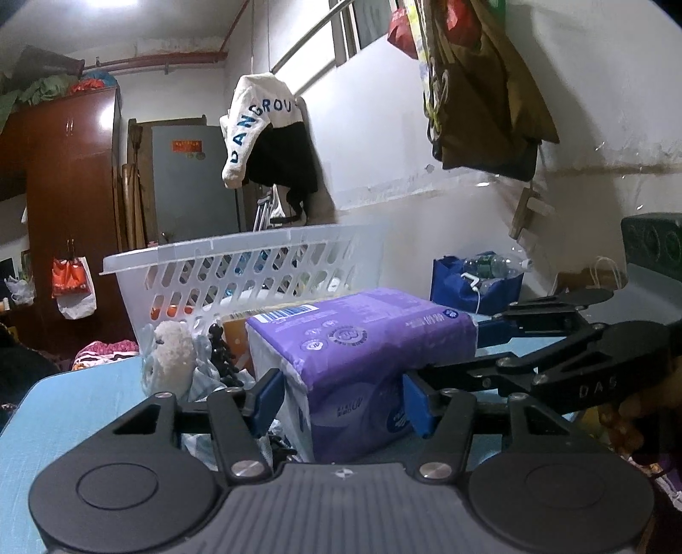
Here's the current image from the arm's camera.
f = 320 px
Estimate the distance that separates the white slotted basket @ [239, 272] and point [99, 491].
236 mm.
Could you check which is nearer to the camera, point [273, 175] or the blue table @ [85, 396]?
The blue table @ [85, 396].
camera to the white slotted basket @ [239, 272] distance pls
264 mm.
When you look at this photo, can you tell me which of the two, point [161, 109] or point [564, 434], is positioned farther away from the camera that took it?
Point [161, 109].
